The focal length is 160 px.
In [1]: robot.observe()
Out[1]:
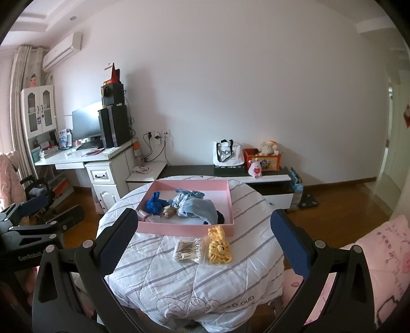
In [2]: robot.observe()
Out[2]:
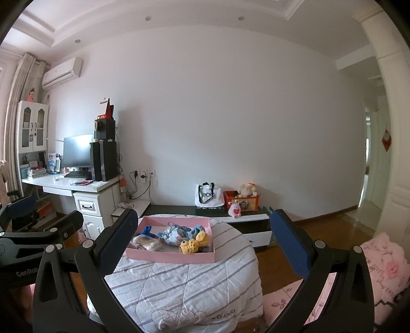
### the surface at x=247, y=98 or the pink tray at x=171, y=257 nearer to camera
The pink tray at x=171, y=257 sits closer.

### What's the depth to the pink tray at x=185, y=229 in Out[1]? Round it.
0.4 metres or so.

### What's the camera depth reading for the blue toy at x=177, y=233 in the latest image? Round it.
It's roughly 0.5 metres from the lens.

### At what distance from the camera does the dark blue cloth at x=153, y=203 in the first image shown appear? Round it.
The camera is 0.5 metres from the dark blue cloth at x=153, y=203 in the first image shown.

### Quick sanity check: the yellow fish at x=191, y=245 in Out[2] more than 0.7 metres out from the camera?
No

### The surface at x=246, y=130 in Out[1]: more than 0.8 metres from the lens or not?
Yes

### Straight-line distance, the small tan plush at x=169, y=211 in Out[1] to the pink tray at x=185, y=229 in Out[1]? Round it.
Around 0.1 metres.

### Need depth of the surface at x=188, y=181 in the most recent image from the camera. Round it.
I'd say 1.8 metres.

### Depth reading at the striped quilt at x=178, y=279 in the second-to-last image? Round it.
Roughly 0.3 metres from the viewpoint.

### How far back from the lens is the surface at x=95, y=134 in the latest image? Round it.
1.3 metres.

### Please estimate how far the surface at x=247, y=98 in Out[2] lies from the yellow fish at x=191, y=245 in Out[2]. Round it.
Straight line: 1.7 metres.

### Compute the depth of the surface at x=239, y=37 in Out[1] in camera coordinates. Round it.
The camera is 1.2 metres from the surface at x=239, y=37 in Out[1].

